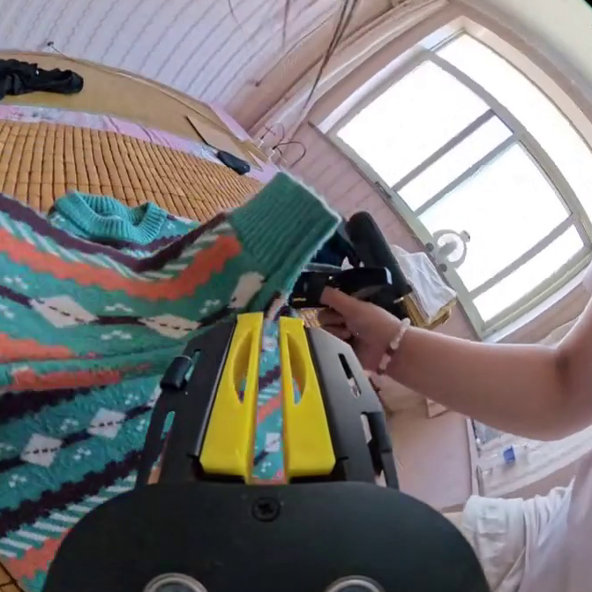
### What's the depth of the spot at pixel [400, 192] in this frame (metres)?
1.84 m.

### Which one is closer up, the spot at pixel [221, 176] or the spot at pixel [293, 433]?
The spot at pixel [293, 433].

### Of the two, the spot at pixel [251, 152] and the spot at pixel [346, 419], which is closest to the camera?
The spot at pixel [346, 419].

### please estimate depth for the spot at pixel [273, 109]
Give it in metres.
1.79 m.

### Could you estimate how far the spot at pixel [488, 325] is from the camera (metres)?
1.59 m.

